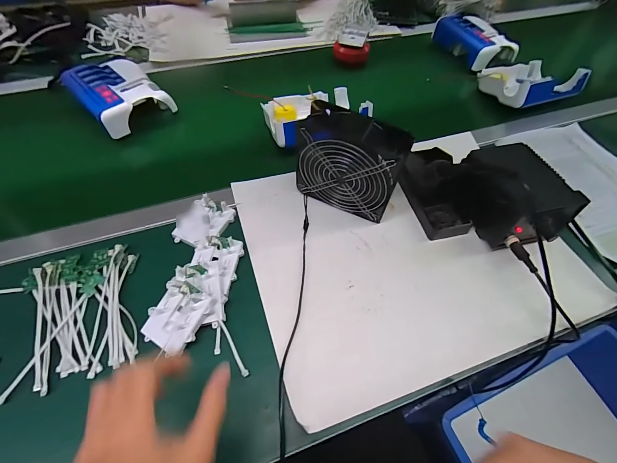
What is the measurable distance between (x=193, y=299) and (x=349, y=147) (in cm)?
27.3

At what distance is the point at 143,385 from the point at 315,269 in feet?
0.864

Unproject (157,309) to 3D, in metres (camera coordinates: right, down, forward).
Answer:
(-0.187, 0.097, 0.379)

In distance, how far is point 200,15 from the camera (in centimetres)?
84.7

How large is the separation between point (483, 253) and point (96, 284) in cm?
55.3

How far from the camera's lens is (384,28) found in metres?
0.825

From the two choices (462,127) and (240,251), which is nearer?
(240,251)

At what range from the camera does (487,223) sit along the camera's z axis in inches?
18.31

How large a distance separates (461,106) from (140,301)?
804mm

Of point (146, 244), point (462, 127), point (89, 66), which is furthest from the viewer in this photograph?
point (462, 127)

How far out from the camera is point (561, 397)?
0.665 metres

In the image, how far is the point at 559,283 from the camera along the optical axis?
1.608 ft

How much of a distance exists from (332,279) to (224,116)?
0.489 metres

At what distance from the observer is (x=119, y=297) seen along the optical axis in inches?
15.91

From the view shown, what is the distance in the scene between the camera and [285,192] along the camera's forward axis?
51.5cm

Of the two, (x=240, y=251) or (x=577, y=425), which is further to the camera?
(x=577, y=425)

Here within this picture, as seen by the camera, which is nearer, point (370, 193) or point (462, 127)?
point (370, 193)

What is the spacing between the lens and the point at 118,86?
57.5 centimetres

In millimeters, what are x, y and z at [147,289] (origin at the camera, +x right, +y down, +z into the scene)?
(-219, 80, 417)

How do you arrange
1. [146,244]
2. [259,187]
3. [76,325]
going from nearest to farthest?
[76,325] → [146,244] → [259,187]

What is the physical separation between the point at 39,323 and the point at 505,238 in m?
0.638

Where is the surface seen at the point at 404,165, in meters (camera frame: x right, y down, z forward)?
(0.163, -0.110, 0.505)

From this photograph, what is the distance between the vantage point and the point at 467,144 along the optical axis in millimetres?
588
